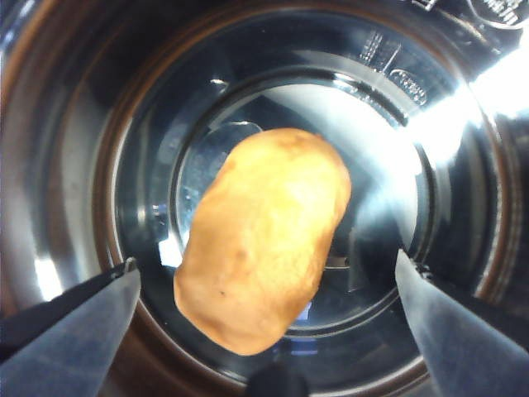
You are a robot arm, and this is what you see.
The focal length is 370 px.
Length of the orange-brown potato at pixel [265, 239]? Answer: 8.4 centimetres
Length of the straight line joining the orange-brown potato at pixel [265, 239] and the steamer at pixel [74, 165]? Answer: 9.6 centimetres
How far is the orange-brown potato at pixel [265, 239] from where the picture was taken? Answer: 12.4 centimetres
What's the actual width across the orange-brown potato at pixel [265, 239]? Answer: 5.1 centimetres
From this vantage point, how far off is the steamer at pixel [74, 165]? Answer: 16.3 centimetres
